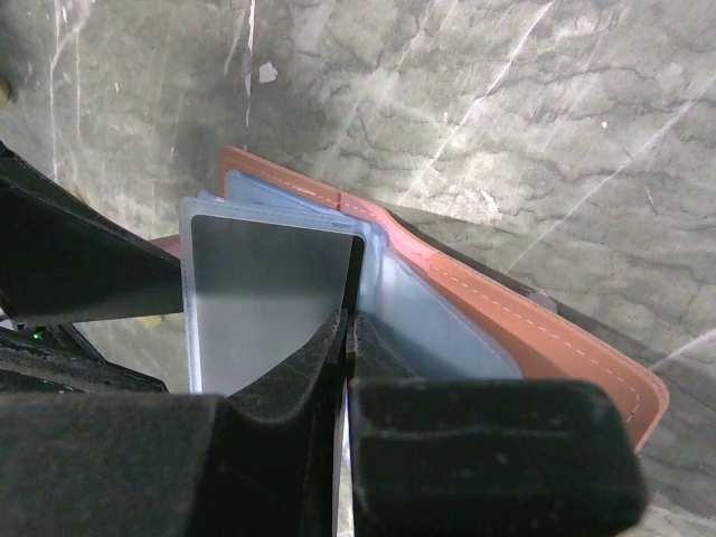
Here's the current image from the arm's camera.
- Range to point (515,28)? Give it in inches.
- Roughly 3.8 inches from the viewpoint.
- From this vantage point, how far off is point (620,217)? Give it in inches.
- 3.8 inches from the camera.
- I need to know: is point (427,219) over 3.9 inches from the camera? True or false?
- true
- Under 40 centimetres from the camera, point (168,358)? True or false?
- true
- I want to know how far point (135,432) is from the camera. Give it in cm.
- Maybe 3.2 centimetres.
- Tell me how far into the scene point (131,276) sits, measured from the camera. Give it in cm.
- About 15.3 centimetres from the camera.
